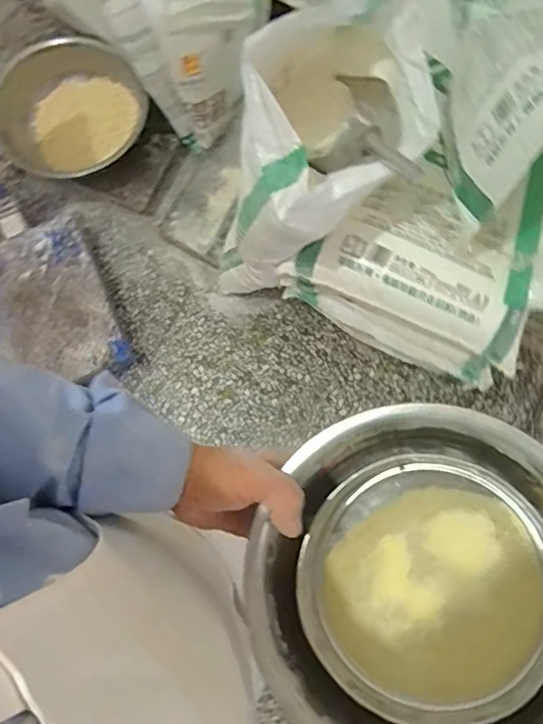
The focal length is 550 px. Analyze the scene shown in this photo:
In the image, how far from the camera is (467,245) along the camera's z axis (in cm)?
97.0

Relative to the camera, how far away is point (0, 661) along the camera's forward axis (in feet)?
0.57

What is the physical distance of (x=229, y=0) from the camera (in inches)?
48.10

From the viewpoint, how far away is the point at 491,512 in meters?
0.40

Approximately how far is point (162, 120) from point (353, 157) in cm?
73.8

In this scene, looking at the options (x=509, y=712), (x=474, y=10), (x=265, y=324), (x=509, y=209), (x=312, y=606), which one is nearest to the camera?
(x=509, y=712)

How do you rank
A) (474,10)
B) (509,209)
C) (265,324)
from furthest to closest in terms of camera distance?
(265,324) → (509,209) → (474,10)

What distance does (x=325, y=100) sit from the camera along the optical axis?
998 millimetres

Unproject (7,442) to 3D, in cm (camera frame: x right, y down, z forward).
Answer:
(-15.1, 4.7, 32.7)

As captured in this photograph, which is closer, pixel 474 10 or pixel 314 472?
pixel 314 472

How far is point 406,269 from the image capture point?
0.99 metres

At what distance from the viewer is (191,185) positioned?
1.42m

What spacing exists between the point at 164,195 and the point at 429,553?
127.7 cm

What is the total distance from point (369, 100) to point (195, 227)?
1.960 ft

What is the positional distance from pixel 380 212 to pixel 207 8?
638mm

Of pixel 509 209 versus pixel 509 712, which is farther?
pixel 509 209

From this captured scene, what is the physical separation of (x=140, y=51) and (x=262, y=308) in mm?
640

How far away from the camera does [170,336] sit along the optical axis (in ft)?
4.63

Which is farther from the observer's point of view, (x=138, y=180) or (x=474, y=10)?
(x=138, y=180)

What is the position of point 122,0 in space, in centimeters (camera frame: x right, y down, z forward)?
(-32.1, -78.4, 124.6)

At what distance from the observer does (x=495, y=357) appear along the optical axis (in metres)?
0.99

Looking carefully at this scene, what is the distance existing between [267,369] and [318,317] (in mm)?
184

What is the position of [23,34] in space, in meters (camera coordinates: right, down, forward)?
(-0.694, -0.920, 1.632)
